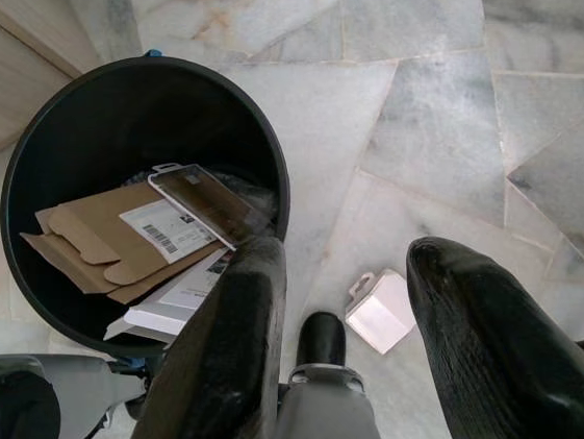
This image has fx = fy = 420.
**What's the depth to the point at 560,51, in mm? No need to be exact. Spell it out.**
six hundred fifty-seven millimetres

**Depth of the point at 328,327 from the viewer, in mm? No need to be exact. Spell it out.**
six hundred twenty-four millimetres

**So how much further back is the black rubbish bin @ 30,155 than the point at 430,337, then, in mm? No need to be exact. Spell it out.**
three hundred sixty-three millimetres

